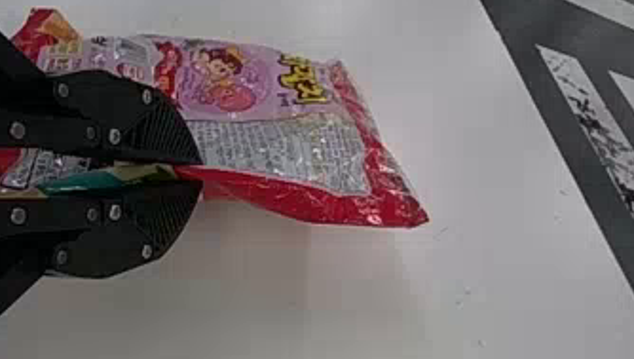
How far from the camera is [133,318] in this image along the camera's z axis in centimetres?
21.8

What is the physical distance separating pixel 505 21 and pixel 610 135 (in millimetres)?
922

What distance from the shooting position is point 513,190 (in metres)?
0.402

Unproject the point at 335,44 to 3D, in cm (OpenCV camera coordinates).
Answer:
(1.8, -13.7, 41.5)

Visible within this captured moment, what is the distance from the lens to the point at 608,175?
6.713ft

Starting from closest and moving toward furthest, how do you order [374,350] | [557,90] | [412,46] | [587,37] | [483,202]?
[374,350] < [483,202] < [412,46] < [557,90] < [587,37]

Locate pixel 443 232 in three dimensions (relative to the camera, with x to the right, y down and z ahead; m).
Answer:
(0.103, 0.043, 0.336)

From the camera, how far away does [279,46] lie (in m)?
0.381

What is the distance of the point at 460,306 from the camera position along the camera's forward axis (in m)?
0.304

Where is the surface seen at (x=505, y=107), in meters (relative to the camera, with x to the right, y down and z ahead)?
(0.224, -0.086, 0.481)

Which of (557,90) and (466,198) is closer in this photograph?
(466,198)

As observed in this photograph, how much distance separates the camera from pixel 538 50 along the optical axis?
98.68 inches

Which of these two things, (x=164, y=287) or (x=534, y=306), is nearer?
(x=164, y=287)

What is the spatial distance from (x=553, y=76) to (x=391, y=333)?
103.27 inches

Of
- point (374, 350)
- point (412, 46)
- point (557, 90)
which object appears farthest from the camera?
point (557, 90)

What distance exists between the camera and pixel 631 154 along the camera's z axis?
89.83 inches

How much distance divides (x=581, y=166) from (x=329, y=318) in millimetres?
2173

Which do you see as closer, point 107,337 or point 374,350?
point 107,337

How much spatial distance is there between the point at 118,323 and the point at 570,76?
2.925 meters

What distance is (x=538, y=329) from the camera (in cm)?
32.1

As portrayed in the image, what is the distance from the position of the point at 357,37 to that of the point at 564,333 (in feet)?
1.107

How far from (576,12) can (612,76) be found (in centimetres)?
76.7

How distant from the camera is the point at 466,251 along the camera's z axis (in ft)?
1.100
